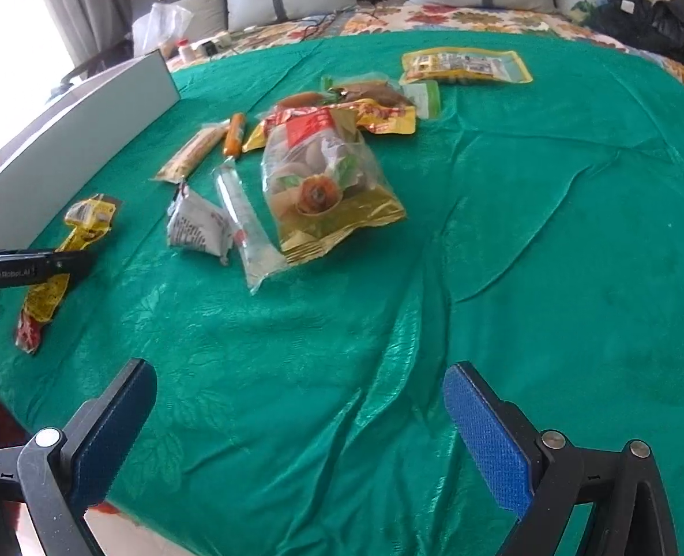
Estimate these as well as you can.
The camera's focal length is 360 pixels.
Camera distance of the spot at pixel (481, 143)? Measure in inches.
Depth: 10.5 inches.
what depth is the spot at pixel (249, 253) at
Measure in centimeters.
Approximately 21.6 centimeters.
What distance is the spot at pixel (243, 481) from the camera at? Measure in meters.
Estimated at 0.140 meters.
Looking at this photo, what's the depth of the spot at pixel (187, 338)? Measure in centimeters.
19.6 centimeters, roughly.
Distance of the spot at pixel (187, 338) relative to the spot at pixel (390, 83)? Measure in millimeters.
Straight line: 311 millimeters.
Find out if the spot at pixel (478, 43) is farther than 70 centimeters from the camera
no
